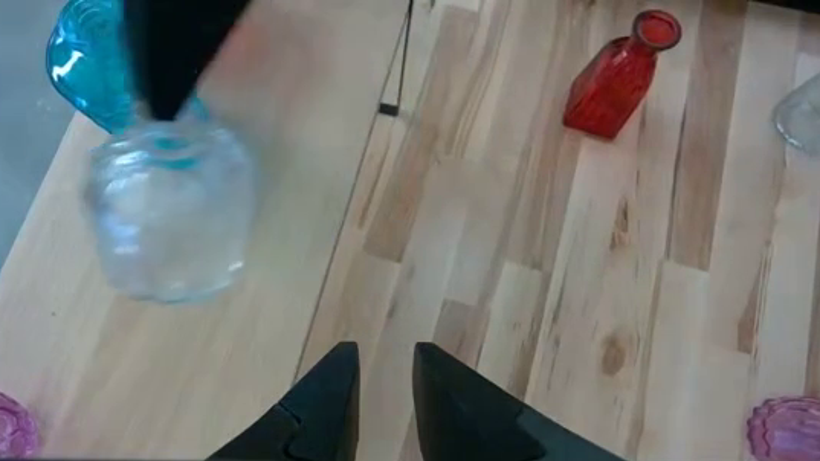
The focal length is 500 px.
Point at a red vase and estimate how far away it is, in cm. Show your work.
Pixel: (610, 86)
Endpoints: (598, 56), (647, 89)
Size in the image = sqrt((647 - 598)^2 + (89 - 56)^2) = 59 px
True size: about 5.1 cm
Distance = focal length * true size / size in the image = 500 * 5.1 / 59 = 43.2 cm
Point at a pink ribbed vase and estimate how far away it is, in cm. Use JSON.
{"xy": [790, 425], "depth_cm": 38.7}
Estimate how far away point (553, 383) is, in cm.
42.1
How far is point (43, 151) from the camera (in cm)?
142.6
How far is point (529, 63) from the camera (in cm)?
49.9
